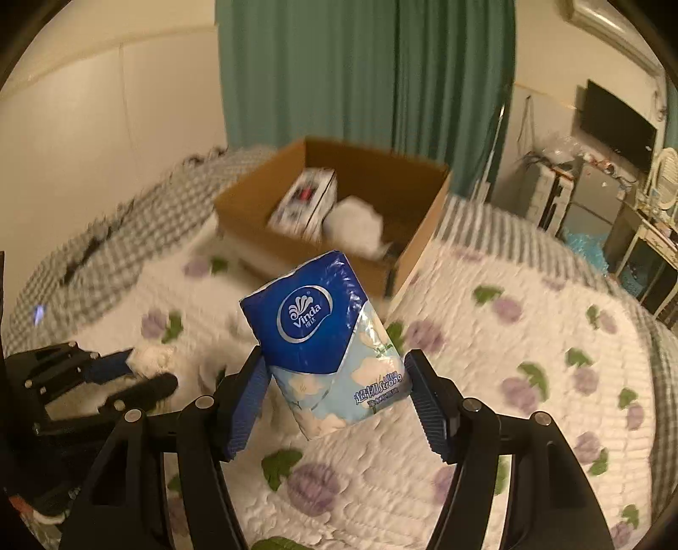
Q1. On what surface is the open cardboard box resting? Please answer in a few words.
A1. A bed with a floral quilt

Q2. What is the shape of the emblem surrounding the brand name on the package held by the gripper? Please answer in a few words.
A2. Round, nearly circular

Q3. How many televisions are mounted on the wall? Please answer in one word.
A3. One

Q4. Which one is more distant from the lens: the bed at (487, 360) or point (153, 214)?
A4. Point (153, 214).

